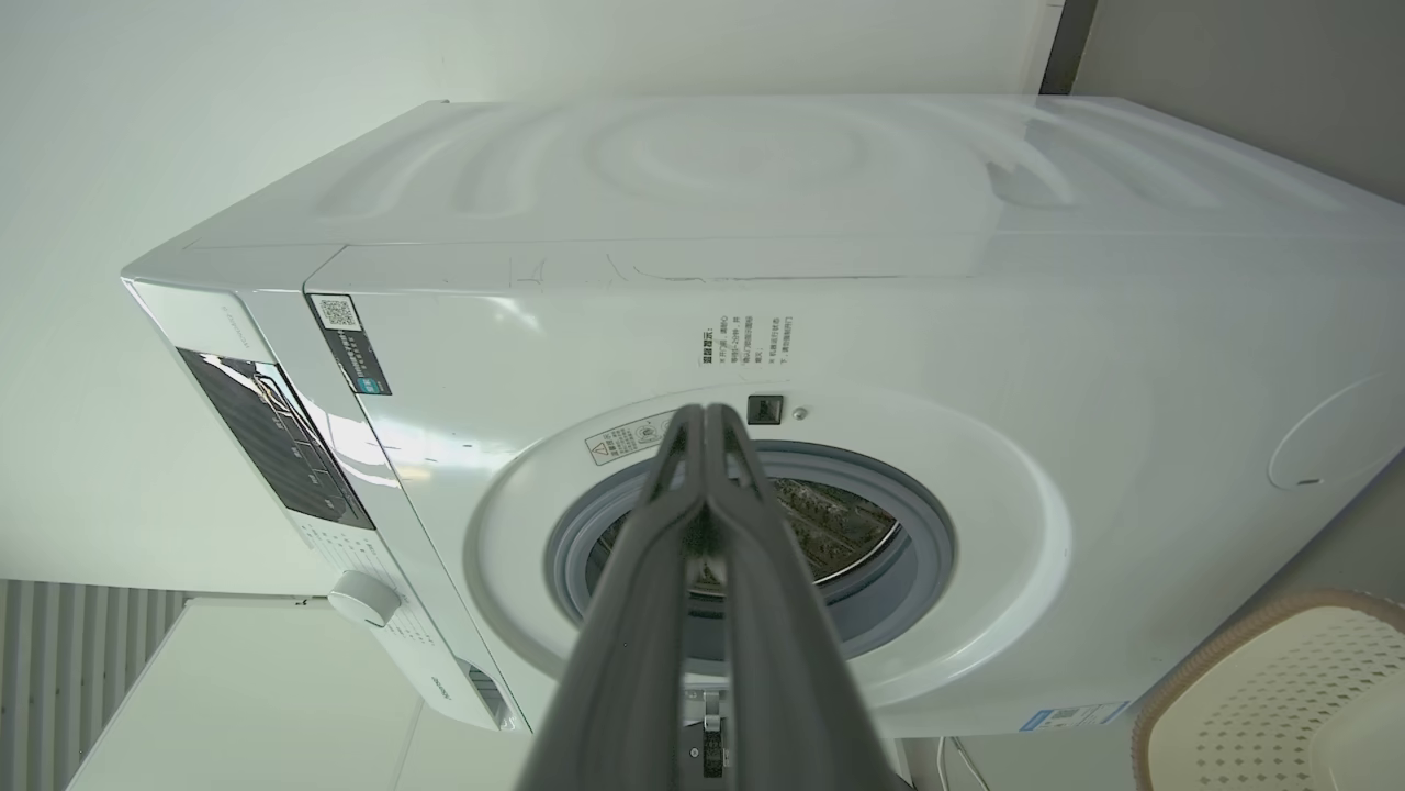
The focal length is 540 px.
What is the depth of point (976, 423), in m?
0.325
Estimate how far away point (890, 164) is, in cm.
42.7
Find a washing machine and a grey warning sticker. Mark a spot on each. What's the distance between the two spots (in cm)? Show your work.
Washing machine: pixel (1036, 305), depth ~ 27.7 cm
Grey warning sticker: pixel (743, 338), depth ~ 28.7 cm
Offset in the image plane ~ 15.2 cm
Depth offset = 28.7 - 27.7 = 1.0 cm
Distance = sqrt(offset in the image plane**2 + depth offset**2) = sqrt(15.2**2 + 1.0**2) = 15.2 cm
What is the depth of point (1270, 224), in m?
0.318
